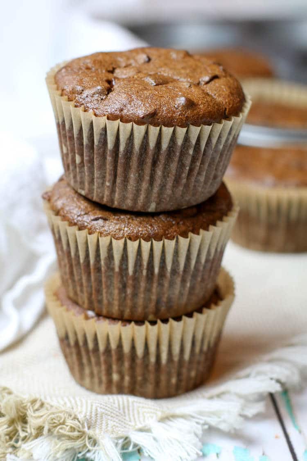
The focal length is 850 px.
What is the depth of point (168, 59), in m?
0.324
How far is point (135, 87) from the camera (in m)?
0.297
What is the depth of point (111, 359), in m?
0.334
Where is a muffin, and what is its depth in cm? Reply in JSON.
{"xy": [146, 126], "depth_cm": 28.8}
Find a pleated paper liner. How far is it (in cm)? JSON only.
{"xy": [141, 157], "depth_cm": 29.6}
